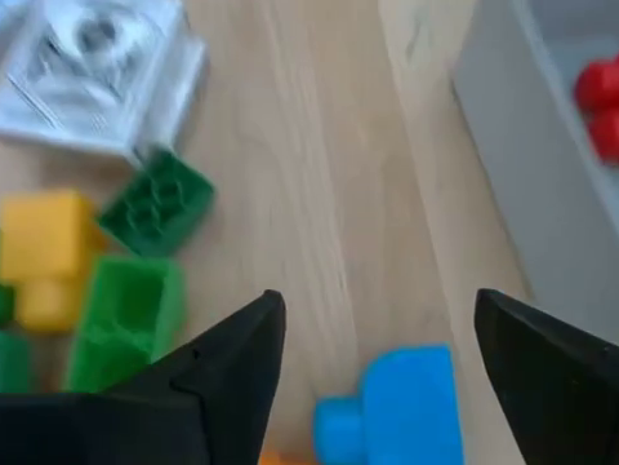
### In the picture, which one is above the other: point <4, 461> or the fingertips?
In the picture, the fingertips are above point <4, 461>.

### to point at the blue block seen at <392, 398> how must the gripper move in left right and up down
Lining the jaws up with the blue block seen at <392, 398> requires a translation of 1.0 centimeters right and 5.9 centimeters down.

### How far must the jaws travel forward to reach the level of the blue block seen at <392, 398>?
The remaining forward travel before the fingers are even with the blue block seen at <392, 398> is 3.2 centimeters.

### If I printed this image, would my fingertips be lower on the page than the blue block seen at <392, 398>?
No.

